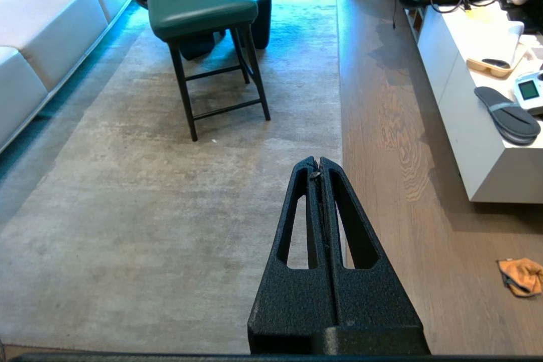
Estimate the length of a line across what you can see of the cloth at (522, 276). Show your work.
Physical size ~ 13.6 cm
Opposite edges: (522, 258), (523, 297)
Size in pixels = sqrt((523 - 522)**2 + (297 - 258)**2) = 39 px
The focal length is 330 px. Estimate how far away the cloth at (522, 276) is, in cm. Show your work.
Depth = focal length * physical size / size in pixels = 330 * 13.6 / 39 = 115.1 cm
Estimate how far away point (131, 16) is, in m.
2.606
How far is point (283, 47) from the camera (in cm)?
222.0
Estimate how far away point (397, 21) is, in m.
2.391
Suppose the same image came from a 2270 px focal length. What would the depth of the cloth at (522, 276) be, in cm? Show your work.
Depth = focal length * physical size / size in pixels = 2270 * 13.6 / 39 = 791.6 cm
